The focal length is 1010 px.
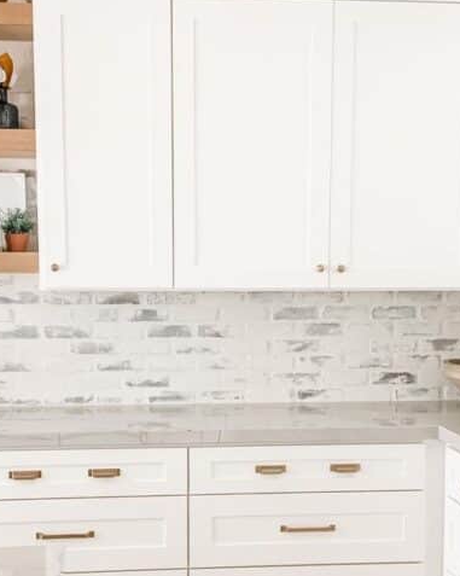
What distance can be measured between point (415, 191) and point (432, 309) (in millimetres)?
570

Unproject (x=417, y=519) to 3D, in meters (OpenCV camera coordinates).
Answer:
(0.62, 0.77, 3.31)

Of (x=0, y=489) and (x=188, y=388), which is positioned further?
(x=188, y=388)

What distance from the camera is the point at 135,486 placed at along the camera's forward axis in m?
3.23

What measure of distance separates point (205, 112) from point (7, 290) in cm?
98

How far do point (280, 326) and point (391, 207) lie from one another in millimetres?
631

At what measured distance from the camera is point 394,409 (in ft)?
11.9

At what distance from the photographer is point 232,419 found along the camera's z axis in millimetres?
3426

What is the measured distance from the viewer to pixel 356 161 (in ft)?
11.4

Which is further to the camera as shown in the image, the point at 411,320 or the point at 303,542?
the point at 411,320

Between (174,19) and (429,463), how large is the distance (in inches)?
65.8

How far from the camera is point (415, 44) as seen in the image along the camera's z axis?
348 cm

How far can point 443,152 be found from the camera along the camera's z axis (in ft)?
11.5

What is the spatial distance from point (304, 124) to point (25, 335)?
49.3 inches

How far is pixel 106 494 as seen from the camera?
322 centimetres

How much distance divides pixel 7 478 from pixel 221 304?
1041 millimetres

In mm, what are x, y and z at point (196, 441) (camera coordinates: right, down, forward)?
(-110, 497, 3241)

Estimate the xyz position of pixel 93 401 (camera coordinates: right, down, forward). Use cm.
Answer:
(-51, 42, 372)

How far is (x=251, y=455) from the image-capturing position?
3.27 m

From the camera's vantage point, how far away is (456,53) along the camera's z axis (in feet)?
11.5
